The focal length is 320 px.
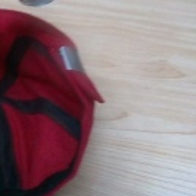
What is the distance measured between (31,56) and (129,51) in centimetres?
11.9

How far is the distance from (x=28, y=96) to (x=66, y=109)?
0.180 feet

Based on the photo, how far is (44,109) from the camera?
0.236 meters

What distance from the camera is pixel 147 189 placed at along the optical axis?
236mm

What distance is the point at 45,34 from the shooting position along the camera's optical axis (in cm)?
23.4

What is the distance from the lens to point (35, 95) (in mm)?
261

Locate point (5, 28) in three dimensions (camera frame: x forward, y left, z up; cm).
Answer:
(21.1, 6.5, 4.8)

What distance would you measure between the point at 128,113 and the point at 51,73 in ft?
0.256

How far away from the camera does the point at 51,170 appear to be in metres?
0.218

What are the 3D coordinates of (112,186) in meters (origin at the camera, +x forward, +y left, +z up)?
(0.236, -0.010, -0.064)

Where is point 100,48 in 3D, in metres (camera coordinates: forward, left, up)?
(0.338, -0.002, 0.053)

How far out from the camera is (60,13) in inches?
14.86

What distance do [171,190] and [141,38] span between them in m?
0.174

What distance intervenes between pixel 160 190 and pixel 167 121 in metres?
0.064

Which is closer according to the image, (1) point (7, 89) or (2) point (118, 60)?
(1) point (7, 89)

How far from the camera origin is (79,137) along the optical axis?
223 millimetres

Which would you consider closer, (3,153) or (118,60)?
(3,153)

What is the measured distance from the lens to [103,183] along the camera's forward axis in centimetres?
23.6

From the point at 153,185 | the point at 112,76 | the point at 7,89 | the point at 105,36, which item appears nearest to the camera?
the point at 153,185

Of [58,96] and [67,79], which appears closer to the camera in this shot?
[67,79]

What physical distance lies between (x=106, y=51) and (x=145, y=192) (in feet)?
0.508

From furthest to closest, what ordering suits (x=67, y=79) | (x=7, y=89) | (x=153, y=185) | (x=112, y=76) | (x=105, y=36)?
1. (x=105, y=36)
2. (x=112, y=76)
3. (x=7, y=89)
4. (x=153, y=185)
5. (x=67, y=79)

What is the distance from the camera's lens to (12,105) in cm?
26.9
